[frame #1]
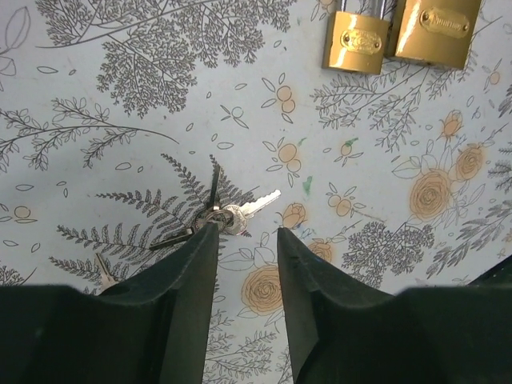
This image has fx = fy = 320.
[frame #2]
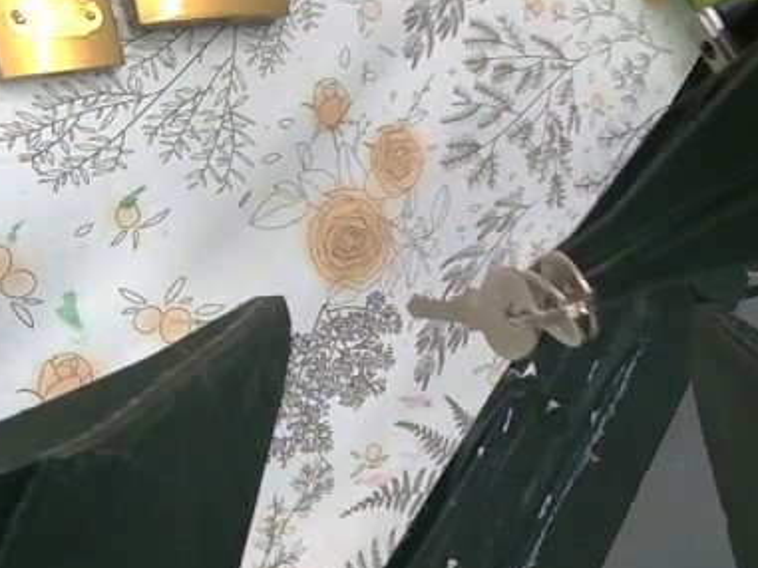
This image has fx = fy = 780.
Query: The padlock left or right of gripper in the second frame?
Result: Left
